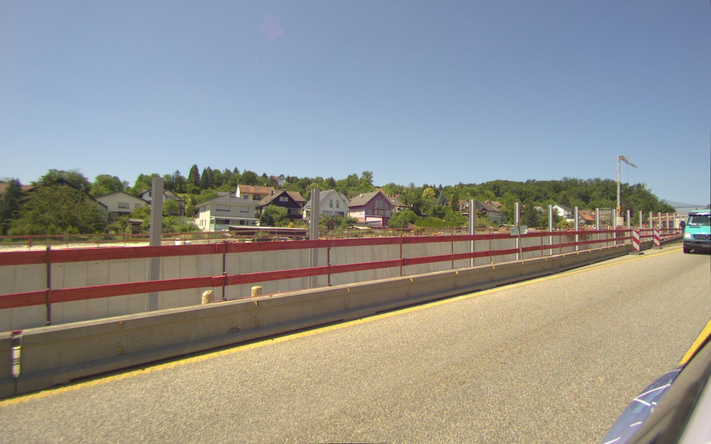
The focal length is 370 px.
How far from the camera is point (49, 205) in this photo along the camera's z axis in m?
49.3

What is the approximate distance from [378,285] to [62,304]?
2888 cm

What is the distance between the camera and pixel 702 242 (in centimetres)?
1834

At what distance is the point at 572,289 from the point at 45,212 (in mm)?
61186

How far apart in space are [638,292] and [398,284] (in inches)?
1418

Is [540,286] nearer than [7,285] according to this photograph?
Yes

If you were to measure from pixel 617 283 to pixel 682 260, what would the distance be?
8791mm

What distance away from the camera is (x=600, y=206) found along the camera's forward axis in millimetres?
32195

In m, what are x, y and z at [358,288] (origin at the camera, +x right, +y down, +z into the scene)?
(0.85, 7.44, 40.04)

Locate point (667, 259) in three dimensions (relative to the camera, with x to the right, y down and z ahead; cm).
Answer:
(1297, 164, 1506)

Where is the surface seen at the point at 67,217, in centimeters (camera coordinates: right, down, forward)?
(-3722, -4, 4839)

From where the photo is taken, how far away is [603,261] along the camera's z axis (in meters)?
14.2

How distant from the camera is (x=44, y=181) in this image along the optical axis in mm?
57504

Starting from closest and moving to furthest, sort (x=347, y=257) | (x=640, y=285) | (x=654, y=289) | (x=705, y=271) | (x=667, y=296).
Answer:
(x=667, y=296)
(x=654, y=289)
(x=640, y=285)
(x=705, y=271)
(x=347, y=257)

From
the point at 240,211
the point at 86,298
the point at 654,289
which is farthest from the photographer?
the point at 240,211

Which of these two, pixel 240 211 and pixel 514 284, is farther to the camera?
pixel 240 211

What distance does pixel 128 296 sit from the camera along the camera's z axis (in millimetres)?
27422

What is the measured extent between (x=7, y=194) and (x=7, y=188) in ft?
3.20

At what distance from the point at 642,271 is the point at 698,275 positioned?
1272 mm

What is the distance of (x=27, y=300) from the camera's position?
2379cm

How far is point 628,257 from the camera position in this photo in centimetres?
1578

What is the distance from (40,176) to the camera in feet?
189

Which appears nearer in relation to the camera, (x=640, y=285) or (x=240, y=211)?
(x=640, y=285)
